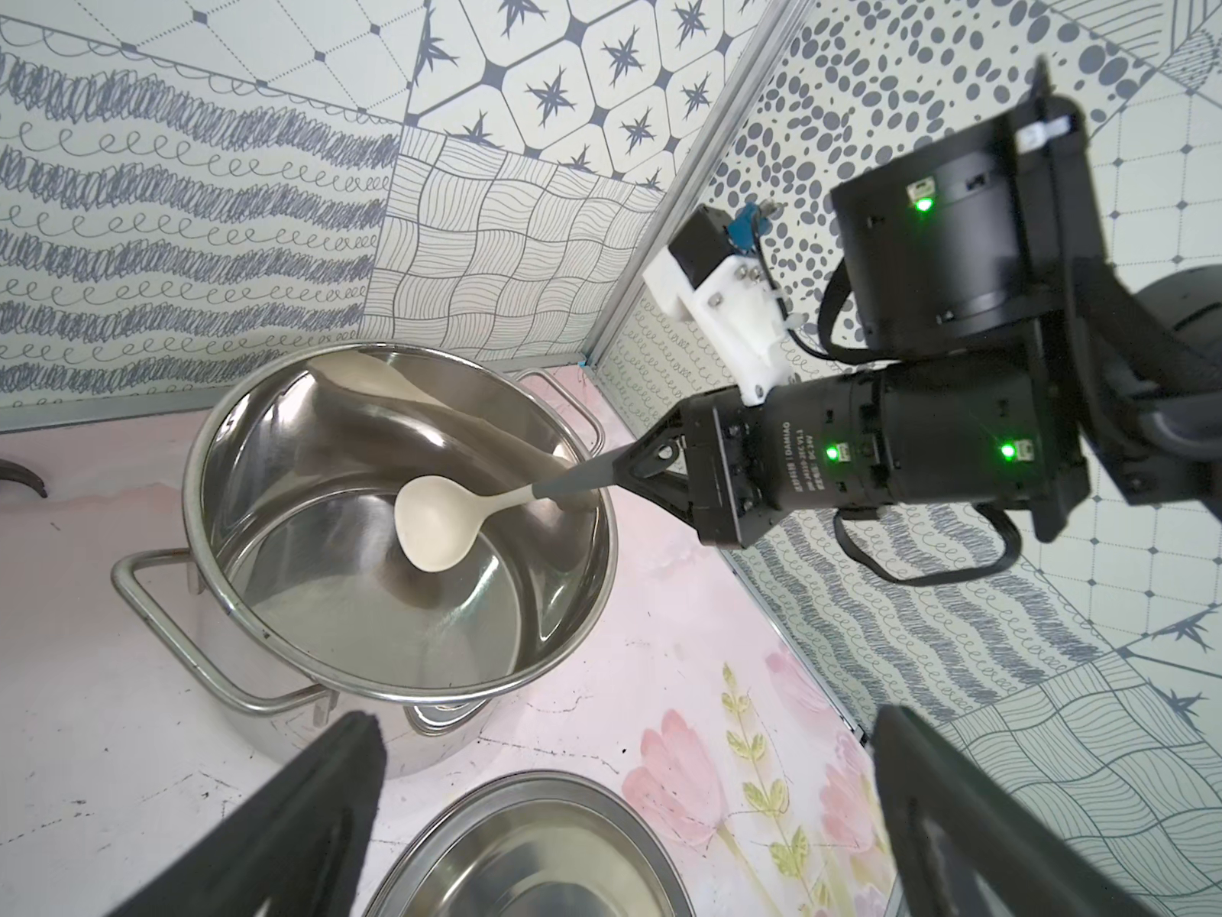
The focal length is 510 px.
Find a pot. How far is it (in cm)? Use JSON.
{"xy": [328, 628], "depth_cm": 40.6}
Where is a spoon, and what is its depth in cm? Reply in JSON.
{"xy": [440, 513], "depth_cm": 44.9}
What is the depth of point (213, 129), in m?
0.362
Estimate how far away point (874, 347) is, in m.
0.195
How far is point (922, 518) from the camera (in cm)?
60.5
